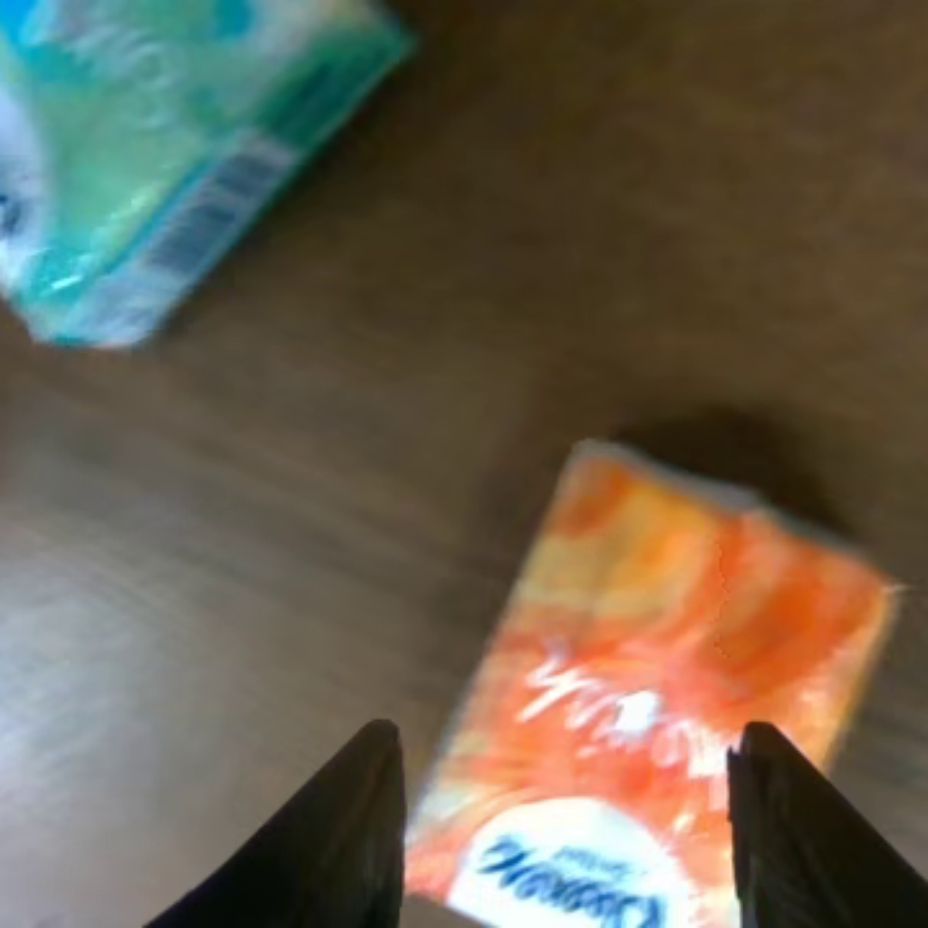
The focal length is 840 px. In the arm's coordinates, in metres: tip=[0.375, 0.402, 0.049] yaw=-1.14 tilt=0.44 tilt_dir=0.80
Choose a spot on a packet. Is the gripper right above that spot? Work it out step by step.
Packet: at (96, 127)
Spot straight below the gripper: (588, 695)
Offset right in the picture ~ -0.080 m
Offset up in the picture ~ 0.086 m
Picture right, in the arm's axes = (cos(yaw), sin(yaw)) = (cos(-1.14), sin(-1.14)) = (0.418, -0.909)
Picture up, in the arm's axes = (-sin(yaw), cos(yaw)) = (0.909, 0.418)
Move = offset right * picture right + offset up * picture up = -0.080 * (0.418, -0.909) + 0.086 * (0.909, 0.418) = (0.045, 0.109) m
New position = tip + move = (0.375, 0.402) + (0.045, 0.109) = (0.420, 0.511) m
Distance to move = sqrt(0.045**2 + 0.109**2) = 0.118 m
Lined up (within 0.02 m)? 0.118 >= 0.02, so no
